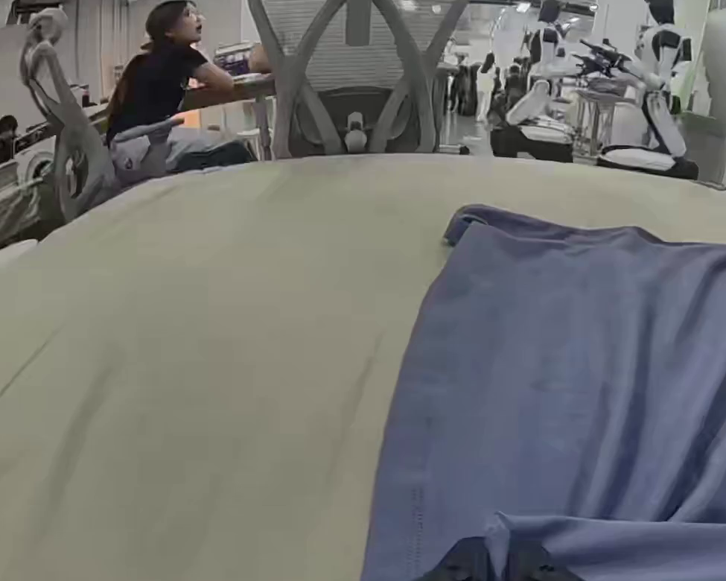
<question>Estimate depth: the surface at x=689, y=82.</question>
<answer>About 2375 millimeters from the camera.</answer>
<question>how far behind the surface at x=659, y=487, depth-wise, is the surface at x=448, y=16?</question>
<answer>About 765 millimeters.</answer>
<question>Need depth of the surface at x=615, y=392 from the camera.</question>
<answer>It's 187 millimeters away.</answer>
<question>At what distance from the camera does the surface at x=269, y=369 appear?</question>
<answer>Roughly 252 millimeters from the viewpoint.</answer>
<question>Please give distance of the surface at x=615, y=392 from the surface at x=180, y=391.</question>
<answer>It's about 249 millimeters.</answer>
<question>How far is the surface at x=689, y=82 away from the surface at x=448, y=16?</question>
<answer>Roughly 2833 millimeters.</answer>
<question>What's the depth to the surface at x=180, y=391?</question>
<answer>Roughly 243 millimeters from the viewpoint.</answer>
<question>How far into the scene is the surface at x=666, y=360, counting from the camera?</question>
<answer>I'd estimate 205 millimeters.</answer>
